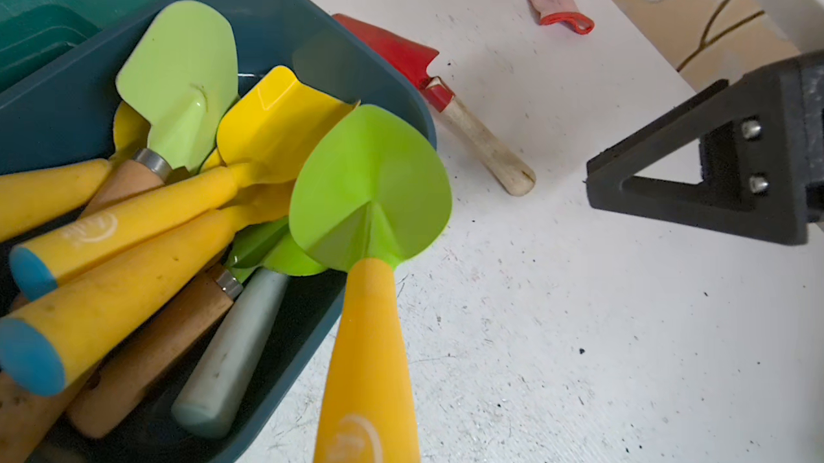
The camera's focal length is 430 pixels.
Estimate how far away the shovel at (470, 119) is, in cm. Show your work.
Real size ~ 16.4 cm
Edges: (379, 27), (534, 183)
Apparent size = sqrt((534 - 379)**2 + (183 - 27)**2) = 220 px
Depth = focal length * real size / apparent size = 430 * 16.4 / 220 = 32.1 cm
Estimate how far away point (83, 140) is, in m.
0.220
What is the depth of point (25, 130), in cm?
19.1
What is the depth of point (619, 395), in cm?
30.6
